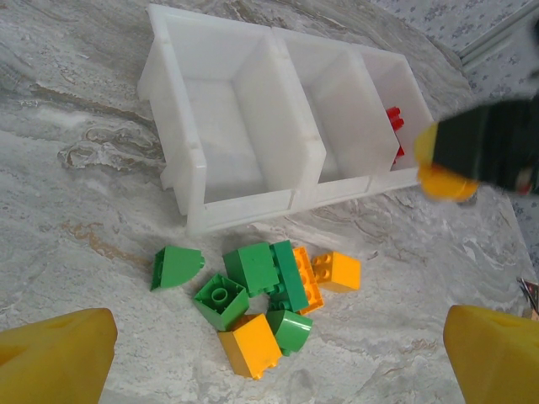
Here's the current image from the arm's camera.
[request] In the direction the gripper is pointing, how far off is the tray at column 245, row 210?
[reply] roughly 18.8 centimetres
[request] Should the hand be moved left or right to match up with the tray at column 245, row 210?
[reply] left
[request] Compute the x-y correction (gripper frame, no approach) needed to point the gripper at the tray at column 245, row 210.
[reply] left by 2.8 centimetres / down by 5.9 centimetres
